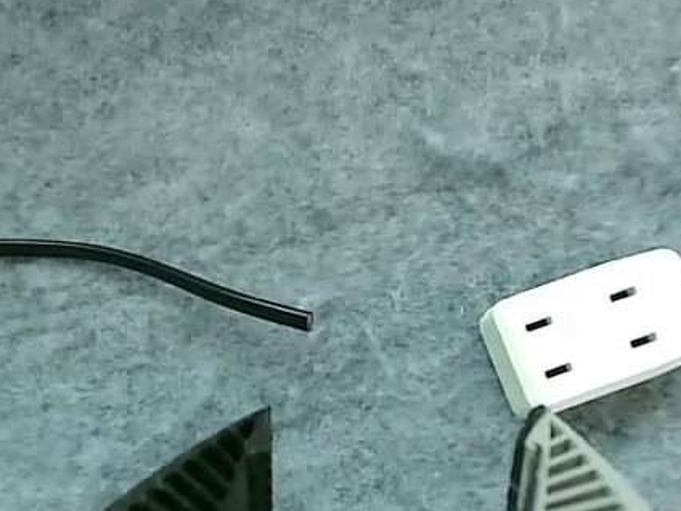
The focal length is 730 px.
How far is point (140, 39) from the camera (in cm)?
21.0
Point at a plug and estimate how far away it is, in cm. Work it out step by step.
Pixel: (583, 336)
Opposite edges: (584, 270), (626, 386)
Size in the image = √((626 − 584)² + (386 − 270)²) = 123 px
Real size ≈ 2.8 cm
Depth = focal length × real size / size in the image = 730 × 2.8 / 123 = 16.6 cm
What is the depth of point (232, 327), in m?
0.193
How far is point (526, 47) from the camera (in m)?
0.197
